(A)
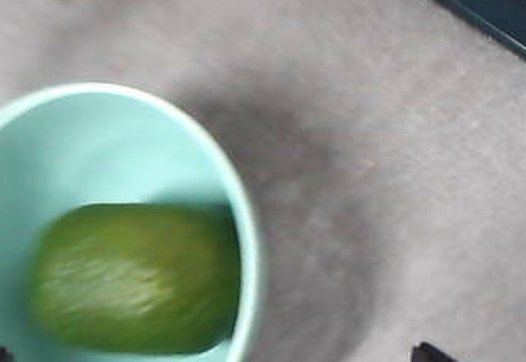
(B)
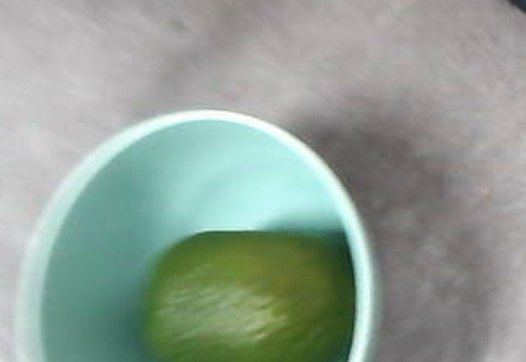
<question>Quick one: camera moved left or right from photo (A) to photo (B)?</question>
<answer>left</answer>
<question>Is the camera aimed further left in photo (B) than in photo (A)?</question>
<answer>yes</answer>
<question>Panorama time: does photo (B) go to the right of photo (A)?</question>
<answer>no</answer>
